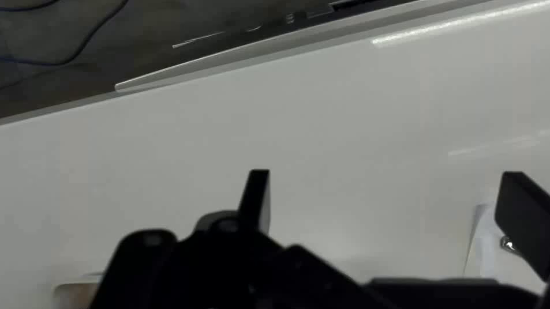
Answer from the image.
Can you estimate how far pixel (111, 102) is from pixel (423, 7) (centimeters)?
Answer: 29.0cm
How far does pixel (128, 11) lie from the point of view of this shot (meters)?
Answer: 1.157m
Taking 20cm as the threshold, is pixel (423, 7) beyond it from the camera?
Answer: yes
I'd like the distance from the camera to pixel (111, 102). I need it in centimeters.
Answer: 38.8cm
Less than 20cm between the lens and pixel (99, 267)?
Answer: no
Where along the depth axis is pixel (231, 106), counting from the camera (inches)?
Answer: 15.2in
